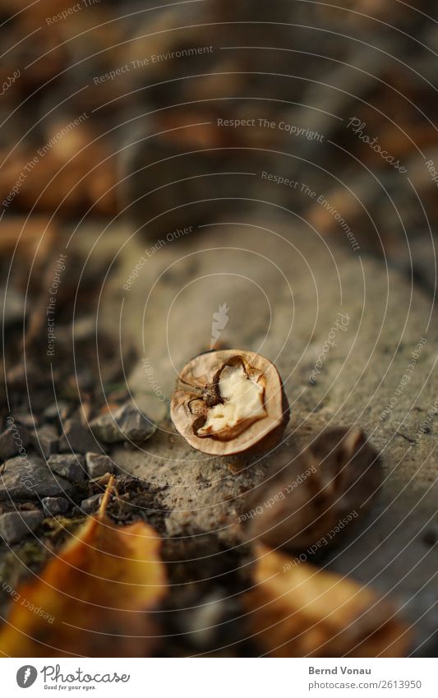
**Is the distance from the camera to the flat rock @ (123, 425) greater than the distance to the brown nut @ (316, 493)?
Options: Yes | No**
Yes

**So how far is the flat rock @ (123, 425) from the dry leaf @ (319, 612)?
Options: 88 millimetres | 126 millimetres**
88 millimetres

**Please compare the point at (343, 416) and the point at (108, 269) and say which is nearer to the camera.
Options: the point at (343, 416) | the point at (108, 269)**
the point at (343, 416)

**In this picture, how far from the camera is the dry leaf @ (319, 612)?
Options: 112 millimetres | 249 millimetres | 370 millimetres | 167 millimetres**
249 millimetres

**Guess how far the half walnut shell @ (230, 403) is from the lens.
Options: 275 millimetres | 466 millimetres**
275 millimetres

